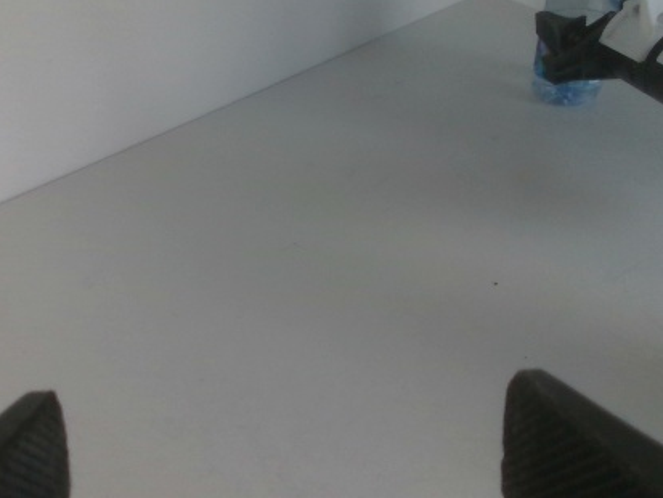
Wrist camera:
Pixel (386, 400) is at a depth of 0.465 m.
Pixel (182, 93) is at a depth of 0.692 m.
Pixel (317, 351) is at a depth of 0.498 m.
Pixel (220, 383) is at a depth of 0.478 m.
